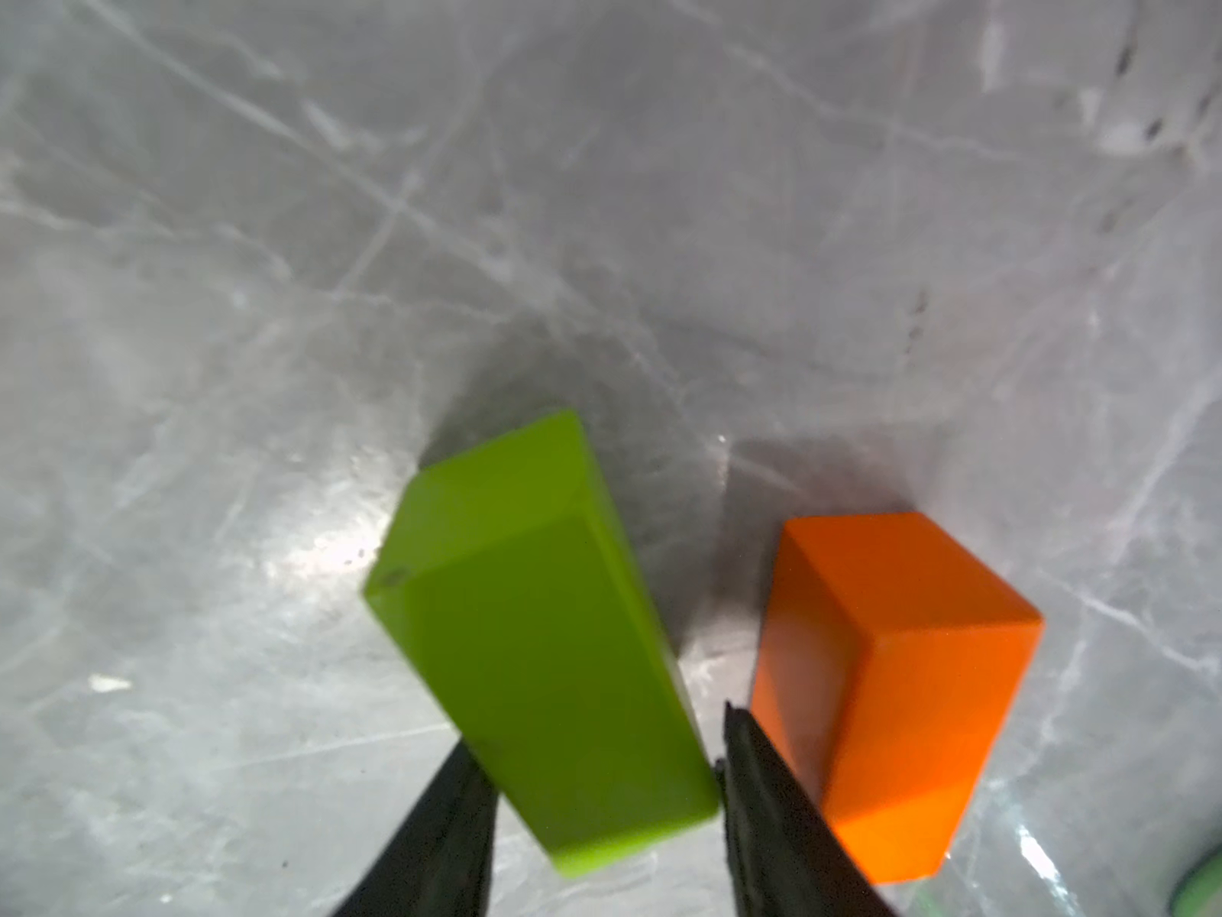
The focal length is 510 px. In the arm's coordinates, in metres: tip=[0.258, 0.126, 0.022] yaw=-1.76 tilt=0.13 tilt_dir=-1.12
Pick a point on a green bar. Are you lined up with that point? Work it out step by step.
Green bar: at (525, 602)
Going straight down, the gripper lands at: (591, 743)
Gap right in the picture ≈ -0.010 m
Gap up in the picture ≈ 0.042 m
Picture right, in the arm's axes = (cos(yaw), sin(yaw)) = (cos(-1.76), sin(-1.76)) = (-0.188, -0.982)
Picture up, in the arm's axes = (-sin(yaw), cos(yaw)) = (0.982, -0.188)
Move = gap right × picture right + gap up × picture up = -0.010 × (-0.188, -0.982) + 0.042 × (0.982, -0.188) = (0.043, 0.002) m
Target = tip + move = (0.258, 0.126) + (0.043, 0.002) = (0.301, 0.128) m
Distance to move = √(0.043² + 0.002²) = 0.043 m
Lined up (within 0.02 m)? 0.043 ≥ 0.02, so no
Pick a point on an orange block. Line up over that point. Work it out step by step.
Orange block: at (883, 682)
Going straight down, the gripper lands at: (591, 743)
Gap right in the picture ≈ 0.041 m
Gap up in the picture ≈ 0.024 m
Picture right, in the arm's axes = (cos(yaw), sin(yaw)) = (cos(-1.76), sin(-1.76)) = (-0.188, -0.982)
Picture up, in the arm's axes = (-sin(yaw), cos(yaw)) = (0.982, -0.188)
Move = gap right × picture right + gap up × picture up = 0.041 × (-0.188, -0.982) + 0.024 × (0.982, -0.188) = (0.016, -0.045) m
Target = tip + move = (0.258, 0.126) + (0.016, -0.045) = (0.274, 0.081) m
Distance to move = √(0.016² + (-0.045)²) = 0.048 m
Lined up before the move (within 0.02 m)? 0.048 ≥ 0.02, so no
